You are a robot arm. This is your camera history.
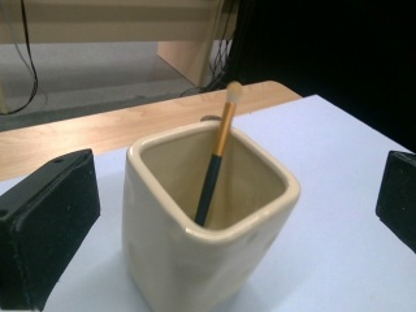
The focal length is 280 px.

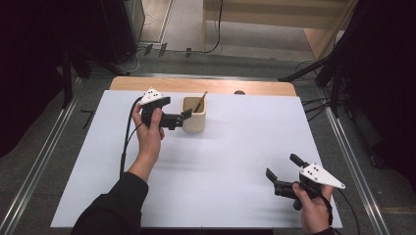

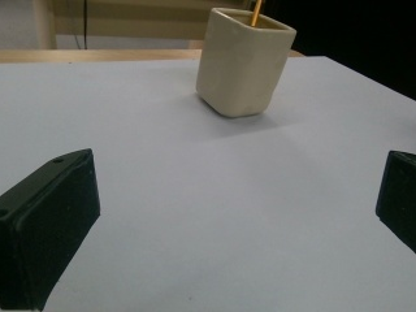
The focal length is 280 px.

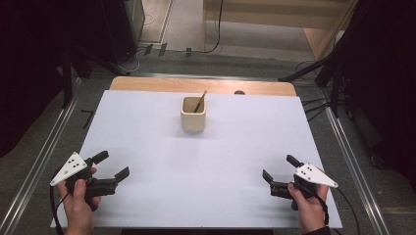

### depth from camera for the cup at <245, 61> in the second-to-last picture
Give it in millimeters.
299

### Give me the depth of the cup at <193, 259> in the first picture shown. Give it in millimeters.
133

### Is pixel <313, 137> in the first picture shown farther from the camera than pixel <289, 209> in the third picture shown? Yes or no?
Yes

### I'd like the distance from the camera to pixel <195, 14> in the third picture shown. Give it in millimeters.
1718

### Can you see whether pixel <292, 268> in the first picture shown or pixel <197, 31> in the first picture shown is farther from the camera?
pixel <197, 31> in the first picture shown

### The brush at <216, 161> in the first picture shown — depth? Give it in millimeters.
184

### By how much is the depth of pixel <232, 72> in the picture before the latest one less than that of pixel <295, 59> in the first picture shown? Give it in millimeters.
931

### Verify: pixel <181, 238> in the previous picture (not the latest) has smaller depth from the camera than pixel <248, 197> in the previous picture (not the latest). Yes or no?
Yes

